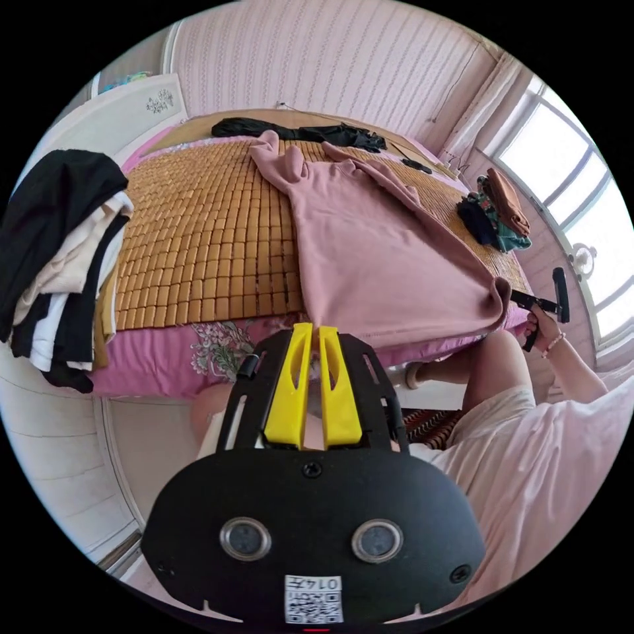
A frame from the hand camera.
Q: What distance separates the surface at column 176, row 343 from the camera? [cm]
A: Its depth is about 27.4cm.
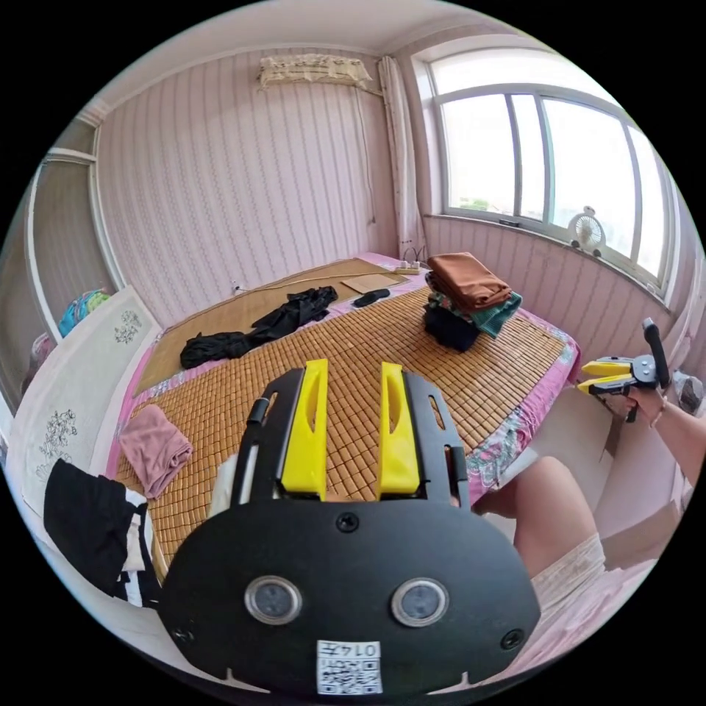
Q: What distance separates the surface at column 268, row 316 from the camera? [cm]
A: Its depth is about 115.8cm.
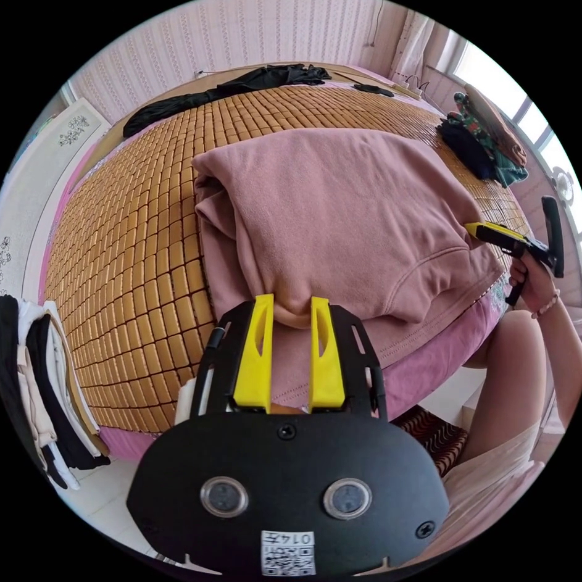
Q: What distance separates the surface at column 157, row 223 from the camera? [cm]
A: Its depth is about 23.4cm.
